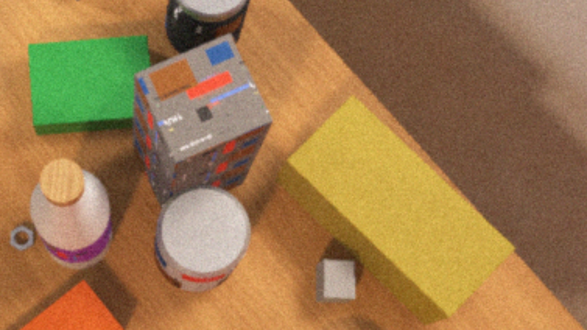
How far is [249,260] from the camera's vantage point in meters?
0.962

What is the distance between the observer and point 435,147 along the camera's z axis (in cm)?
175.2

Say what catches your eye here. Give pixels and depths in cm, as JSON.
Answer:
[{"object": "box", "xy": [84, 83], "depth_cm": 94.0}, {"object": "block", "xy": [335, 280], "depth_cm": 93.0}]

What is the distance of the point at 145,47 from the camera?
955 mm

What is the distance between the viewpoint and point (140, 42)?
955 mm

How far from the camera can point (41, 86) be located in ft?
3.063

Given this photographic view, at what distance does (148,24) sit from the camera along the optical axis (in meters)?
0.997
